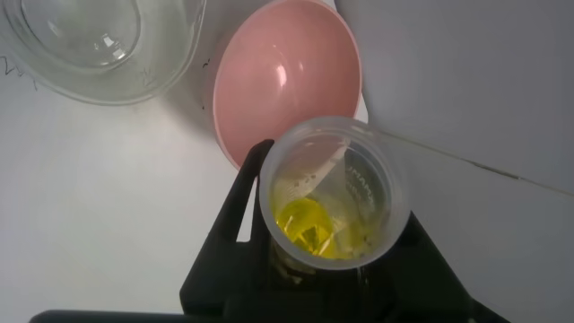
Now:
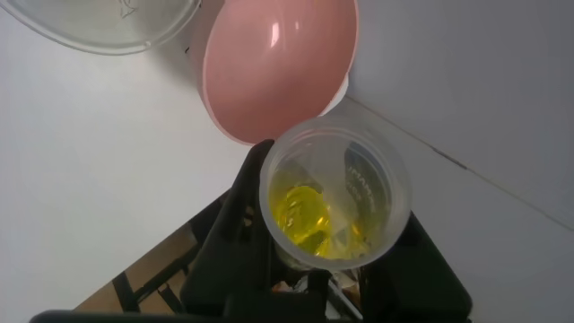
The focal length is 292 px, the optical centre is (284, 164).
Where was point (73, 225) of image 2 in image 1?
[113, 287]
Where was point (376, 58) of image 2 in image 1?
[388, 85]
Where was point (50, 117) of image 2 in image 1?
[88, 181]
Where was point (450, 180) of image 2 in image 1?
[501, 195]
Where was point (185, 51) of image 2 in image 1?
[202, 108]
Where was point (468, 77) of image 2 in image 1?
[486, 80]
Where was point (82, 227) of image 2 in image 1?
[122, 289]
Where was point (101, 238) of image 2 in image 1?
[141, 299]
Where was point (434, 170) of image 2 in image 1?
[480, 188]
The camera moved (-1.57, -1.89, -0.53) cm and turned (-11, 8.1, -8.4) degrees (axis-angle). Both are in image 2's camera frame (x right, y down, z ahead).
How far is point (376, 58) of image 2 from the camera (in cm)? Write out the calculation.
Match in image 1: (388, 85)
Lens distortion: small
Without the rotation = (388, 85) rotated by (11, -8.1, 8.4) degrees = (363, 40)
Disparity in y = 40 - 58 = -18 px
Pixels from centre = 40 - 164 = -124 px
Depth = (focal length * move down - pixels from centre * move ahead) / disparity = (292 * (-1.89) - (-124) * (-0.53)) / (-18) = (-551.88 - 65.72) / (-18) = -617.6 / (-18) = 34.3 cm
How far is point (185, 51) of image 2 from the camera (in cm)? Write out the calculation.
Match in image 1: (202, 108)
Lens distortion: small
Without the rotation = (202, 108) rotated by (11, -8.1, 8.4) degrees = (163, 26)
Disparity in y = 26 - 51 = -25 px
Pixels from centre = 26 - 164 = -138 px
Depth = (focal length * move down - pixels from centre * move ahead) / disparity = (292 * (-1.89) - (-138) * (-0.53)) / (-25) = (-551.88 - 73.14) / (-25) = -625.02 / (-25) = 25.0 cm
